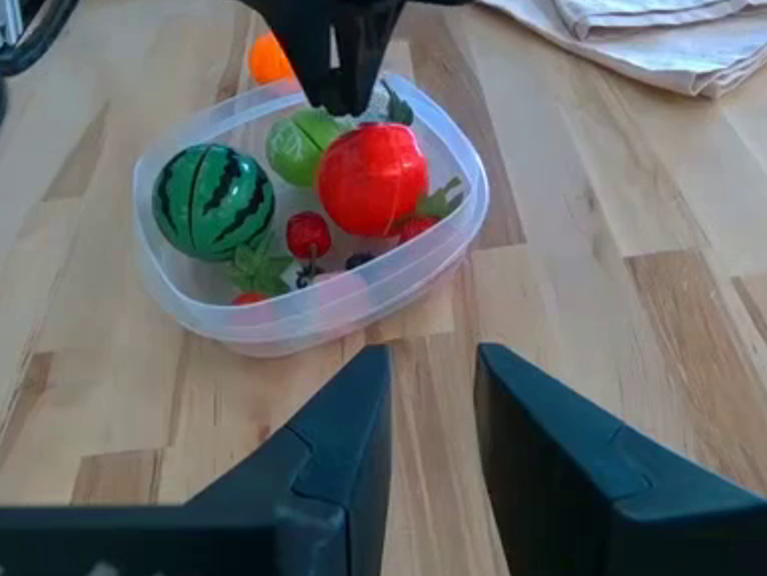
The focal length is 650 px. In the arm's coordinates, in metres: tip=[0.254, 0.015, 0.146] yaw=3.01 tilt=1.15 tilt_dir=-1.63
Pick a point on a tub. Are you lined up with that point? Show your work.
Tub: pixel (308, 307)
Spot straight below the gripper: below the image
Error right in the image ≈ -0.058 m
Error up in the image ≈ 0.110 m
Image right, in the arm's axes = (cos(yaw), sin(yaw)) = (cos(3.01), sin(3.01)) = (-0.991, 0.131)
Image up, in the arm's axes = (-sin(yaw), cos(yaw)) = (-0.131, -0.991)
Move = error right × image right + error up × image up = -0.058 × (-0.991, 0.131) + 0.110 × (-0.131, -0.991) = (0.043, -0.117) m
Target = tip + move = (0.254, 0.015) + (0.043, -0.117) = (0.297, -0.102) m
Length of the move = √(0.043² + (-0.117)²) = 0.125 m
Lined up (within 0.02 m)? 0.125 ≥ 0.02, so no
